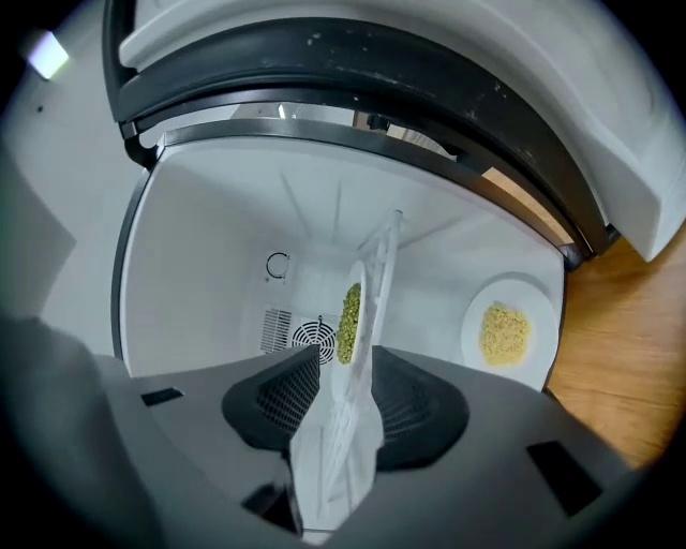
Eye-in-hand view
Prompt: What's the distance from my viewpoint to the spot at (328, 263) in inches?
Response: 10.9 inches

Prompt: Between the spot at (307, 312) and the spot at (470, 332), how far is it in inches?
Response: 10.6 inches

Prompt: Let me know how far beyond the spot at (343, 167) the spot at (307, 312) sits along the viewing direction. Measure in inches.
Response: 7.2 inches

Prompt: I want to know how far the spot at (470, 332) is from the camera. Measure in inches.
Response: 8.2 inches

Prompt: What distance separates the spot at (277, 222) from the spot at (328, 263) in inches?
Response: 4.5 inches

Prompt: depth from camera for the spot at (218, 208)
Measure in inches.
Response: 5.5 inches

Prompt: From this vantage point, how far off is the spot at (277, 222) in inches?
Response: 7.5 inches

